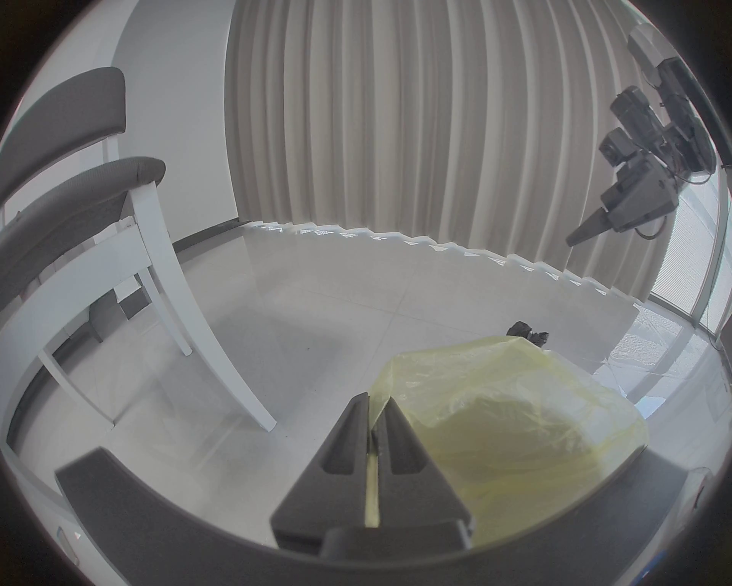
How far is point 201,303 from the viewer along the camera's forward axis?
659mm

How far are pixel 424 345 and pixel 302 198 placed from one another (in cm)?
137.0

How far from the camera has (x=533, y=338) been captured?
1.029 feet

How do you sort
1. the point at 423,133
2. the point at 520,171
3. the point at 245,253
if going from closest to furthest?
the point at 520,171, the point at 423,133, the point at 245,253

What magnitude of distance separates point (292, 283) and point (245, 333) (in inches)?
11.91

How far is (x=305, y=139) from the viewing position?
44.38 inches

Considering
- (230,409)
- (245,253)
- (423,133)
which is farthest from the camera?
(245,253)

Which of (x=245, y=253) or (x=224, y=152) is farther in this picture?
(x=224, y=152)

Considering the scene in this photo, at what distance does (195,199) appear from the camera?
1215mm

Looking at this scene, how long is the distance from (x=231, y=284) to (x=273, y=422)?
694 millimetres

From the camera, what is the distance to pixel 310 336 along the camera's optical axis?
0.537 metres

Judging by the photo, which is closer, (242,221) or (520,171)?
(520,171)

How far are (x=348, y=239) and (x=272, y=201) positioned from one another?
0.818m

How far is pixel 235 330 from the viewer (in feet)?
1.787

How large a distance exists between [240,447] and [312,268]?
751 mm

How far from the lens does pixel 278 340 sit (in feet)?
1.698

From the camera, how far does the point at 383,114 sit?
86.8 cm

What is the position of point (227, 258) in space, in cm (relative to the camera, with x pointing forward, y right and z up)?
(103.9, -84.4, 22.1)

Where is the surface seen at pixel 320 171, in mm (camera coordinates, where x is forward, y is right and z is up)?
(1199, -315, 845)

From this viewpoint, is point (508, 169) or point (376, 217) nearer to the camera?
point (508, 169)

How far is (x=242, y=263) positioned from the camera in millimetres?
970

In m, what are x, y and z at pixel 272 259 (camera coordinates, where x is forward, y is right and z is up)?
(0.997, -0.506, 0.190)

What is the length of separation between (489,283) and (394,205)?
2.436ft
